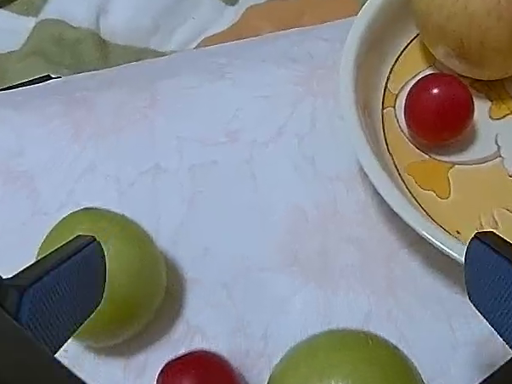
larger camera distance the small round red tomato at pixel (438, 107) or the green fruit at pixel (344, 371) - the small round red tomato
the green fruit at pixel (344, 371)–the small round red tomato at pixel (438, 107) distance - 12.5 cm
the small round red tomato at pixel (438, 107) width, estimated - 3.1 cm
